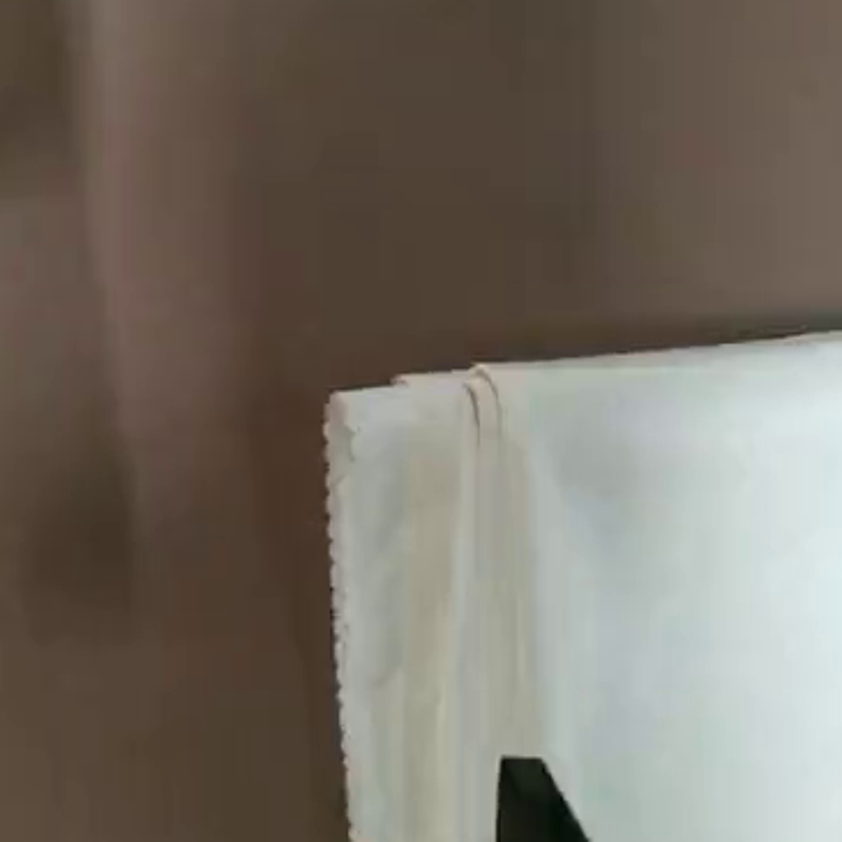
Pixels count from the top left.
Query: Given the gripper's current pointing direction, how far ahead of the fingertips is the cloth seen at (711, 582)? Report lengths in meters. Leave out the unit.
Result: 0.119
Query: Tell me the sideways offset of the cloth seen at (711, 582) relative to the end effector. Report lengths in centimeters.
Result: 13.5 right
